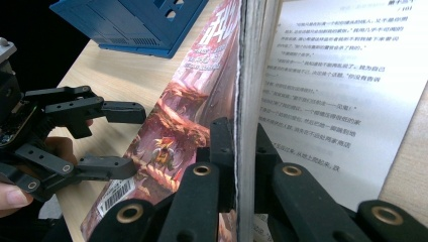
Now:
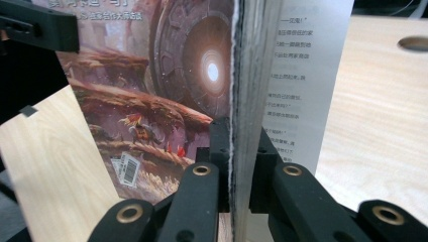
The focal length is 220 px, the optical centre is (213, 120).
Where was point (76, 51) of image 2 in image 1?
moved
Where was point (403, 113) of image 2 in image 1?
out of view
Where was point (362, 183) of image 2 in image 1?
[410, 38]
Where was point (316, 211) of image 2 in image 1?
on the gripper
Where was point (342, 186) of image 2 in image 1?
[373, 55]
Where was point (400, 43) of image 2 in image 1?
out of view
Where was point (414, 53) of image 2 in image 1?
out of view
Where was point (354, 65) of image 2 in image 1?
out of view
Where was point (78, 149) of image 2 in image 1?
hidden
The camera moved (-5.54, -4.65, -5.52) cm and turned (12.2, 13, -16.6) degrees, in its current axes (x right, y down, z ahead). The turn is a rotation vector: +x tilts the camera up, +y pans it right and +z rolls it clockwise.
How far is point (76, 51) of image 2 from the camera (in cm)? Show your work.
Same point in image 1: it moved, so can't triangulate
Depth by eye ~ 14.0 cm
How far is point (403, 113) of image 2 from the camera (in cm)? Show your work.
Same point in image 1: out of view, so can't triangulate
Depth by eye ~ 24.5 cm
